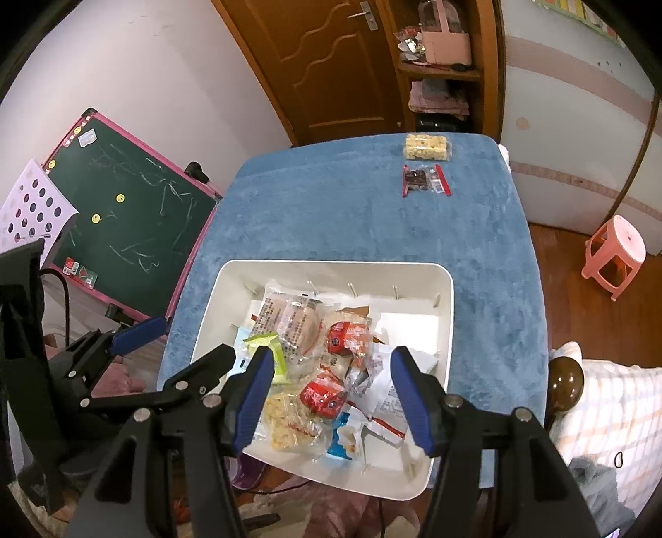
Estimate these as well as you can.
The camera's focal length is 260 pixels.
What distance is there between the point at (426, 147) and the blue-covered table at (331, 215)? No need to be exact. Spell it out. -> two hundred thirty-four millimetres
Please tell me the depth of the blue-covered table at (331, 215) as seen from the camera. No need to be exact. Spell it out. -> four hundred thirty-nine millimetres
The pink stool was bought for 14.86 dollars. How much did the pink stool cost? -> 14.86 dollars
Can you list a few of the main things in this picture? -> Table, bin of packaged snacks, chalkboard, door, pink stool
I need to know if the point at (426, 147) is closer than 1000 millimetres to the camera. -> yes
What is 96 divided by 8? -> 12
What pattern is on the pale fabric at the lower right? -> A checked pattern
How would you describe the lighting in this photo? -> The room is evenly and fairly brightly lit, with no harsh shadows on the table.
What's the z-distance of the spot at pixel (226, 416) from the camera? No need to be exact. Spell it out. -> seventy-one millimetres
